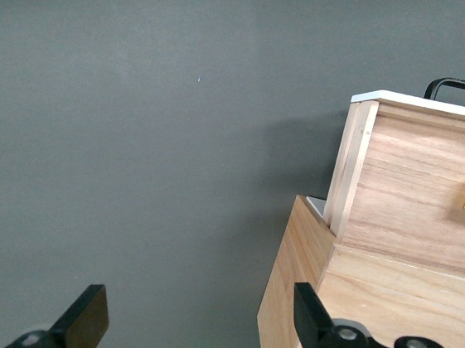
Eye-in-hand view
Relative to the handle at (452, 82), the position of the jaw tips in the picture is lower.
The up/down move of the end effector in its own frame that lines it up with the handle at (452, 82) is 6.4in up.
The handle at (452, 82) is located 15.5in from the end effector's fingertips.
